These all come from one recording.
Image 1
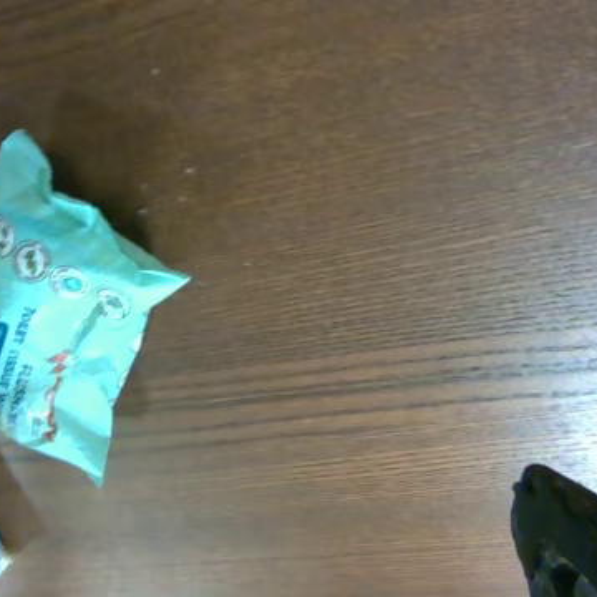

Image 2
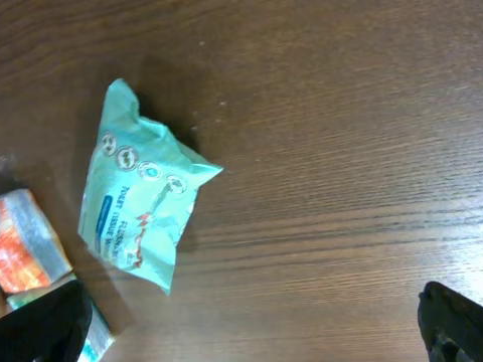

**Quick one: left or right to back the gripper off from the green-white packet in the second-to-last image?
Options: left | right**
right

